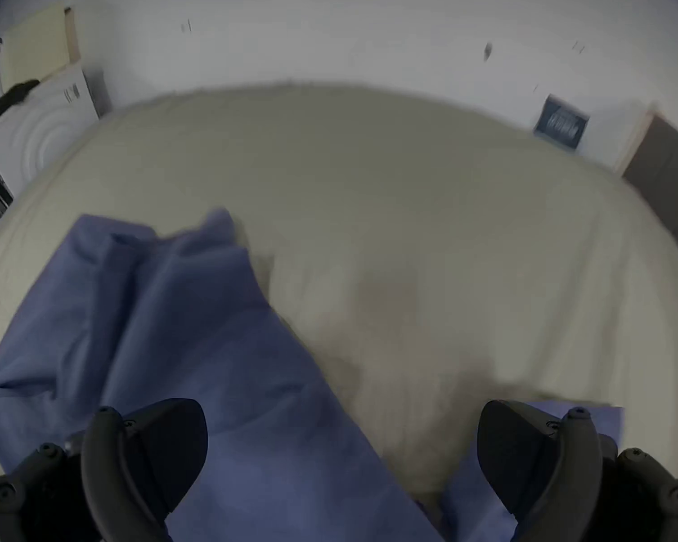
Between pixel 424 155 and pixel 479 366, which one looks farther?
pixel 424 155

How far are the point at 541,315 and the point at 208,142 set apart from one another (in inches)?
15.88

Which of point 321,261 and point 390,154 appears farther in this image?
point 390,154

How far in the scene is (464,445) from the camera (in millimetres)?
113

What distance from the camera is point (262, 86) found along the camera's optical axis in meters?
0.407

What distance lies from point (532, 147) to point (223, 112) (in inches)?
19.52

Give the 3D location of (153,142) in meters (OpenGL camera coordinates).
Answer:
(-0.294, 0.207, -0.303)

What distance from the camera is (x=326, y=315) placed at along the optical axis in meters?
0.158

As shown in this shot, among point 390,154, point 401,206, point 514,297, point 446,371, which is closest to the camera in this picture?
point 446,371

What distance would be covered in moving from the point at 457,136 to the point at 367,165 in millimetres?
159

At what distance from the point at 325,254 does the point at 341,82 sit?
0.422 m

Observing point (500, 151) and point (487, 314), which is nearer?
point (487, 314)

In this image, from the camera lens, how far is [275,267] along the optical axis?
0.177 metres

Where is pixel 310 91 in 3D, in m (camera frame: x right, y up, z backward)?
(-0.051, 0.316, -0.378)

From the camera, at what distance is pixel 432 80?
0.467m

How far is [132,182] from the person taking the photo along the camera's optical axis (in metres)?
0.247

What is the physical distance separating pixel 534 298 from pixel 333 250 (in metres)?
0.163

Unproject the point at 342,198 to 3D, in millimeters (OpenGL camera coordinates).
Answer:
(3, 63, -215)

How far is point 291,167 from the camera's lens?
24.2 centimetres

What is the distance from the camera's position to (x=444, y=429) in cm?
11.9

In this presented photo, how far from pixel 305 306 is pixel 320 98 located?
0.357 meters

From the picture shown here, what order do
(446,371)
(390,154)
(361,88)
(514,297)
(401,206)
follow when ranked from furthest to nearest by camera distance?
(361,88) → (390,154) → (401,206) → (514,297) → (446,371)

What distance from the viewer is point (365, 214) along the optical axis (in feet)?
0.671
